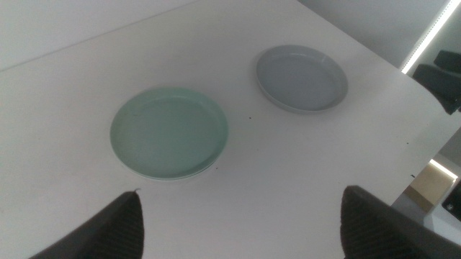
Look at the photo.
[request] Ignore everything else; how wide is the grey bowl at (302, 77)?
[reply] approximately 17.9 centimeters
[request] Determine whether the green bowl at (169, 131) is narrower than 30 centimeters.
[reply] yep
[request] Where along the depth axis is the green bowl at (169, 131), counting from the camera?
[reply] approximately 54.1 centimeters
